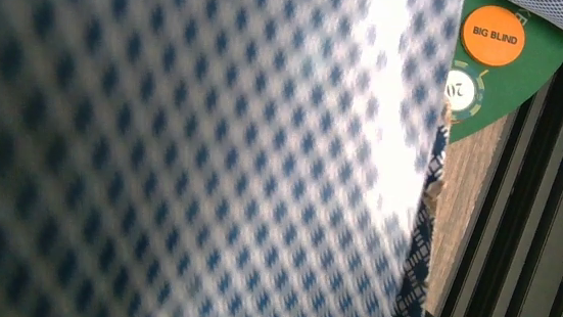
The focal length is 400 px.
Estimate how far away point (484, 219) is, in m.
0.300
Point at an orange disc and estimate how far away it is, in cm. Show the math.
Location: (493, 36)
Opposite edges: (493, 6), (493, 65)
Size in pixels = 65 - 6 = 59 px
Physical size ~ 4.7 cm
Depth = focal length * physical size / size in pixels = 400 * 4.7 / 59 = 31.9 cm
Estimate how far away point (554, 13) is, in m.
0.302
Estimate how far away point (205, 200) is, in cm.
4.9
